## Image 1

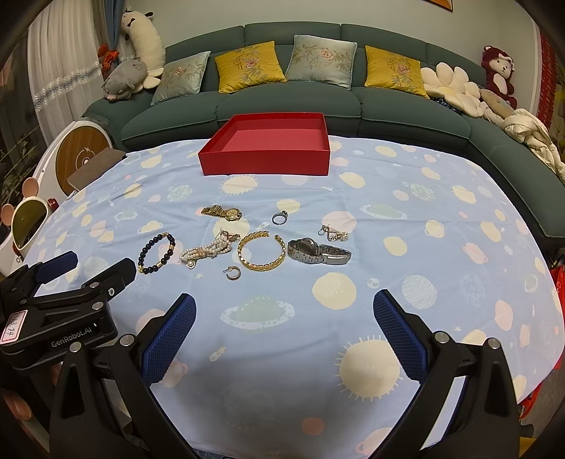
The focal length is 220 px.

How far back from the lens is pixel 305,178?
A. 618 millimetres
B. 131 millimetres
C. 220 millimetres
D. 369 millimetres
D.

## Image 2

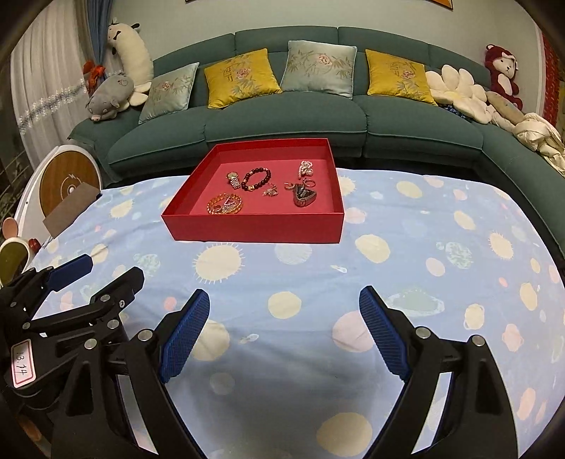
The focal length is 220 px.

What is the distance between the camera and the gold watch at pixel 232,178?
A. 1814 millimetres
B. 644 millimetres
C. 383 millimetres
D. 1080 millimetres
C.

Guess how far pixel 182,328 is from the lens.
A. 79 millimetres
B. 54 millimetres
A.

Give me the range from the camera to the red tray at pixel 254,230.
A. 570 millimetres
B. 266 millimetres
B.

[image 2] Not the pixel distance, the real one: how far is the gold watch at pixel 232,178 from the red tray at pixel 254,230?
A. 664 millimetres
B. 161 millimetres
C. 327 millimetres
B.

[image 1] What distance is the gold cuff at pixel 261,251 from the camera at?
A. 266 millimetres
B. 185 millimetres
A.

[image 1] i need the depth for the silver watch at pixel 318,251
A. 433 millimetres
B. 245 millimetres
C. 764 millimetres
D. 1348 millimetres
B.

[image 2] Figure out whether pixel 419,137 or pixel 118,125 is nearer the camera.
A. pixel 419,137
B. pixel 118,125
A.

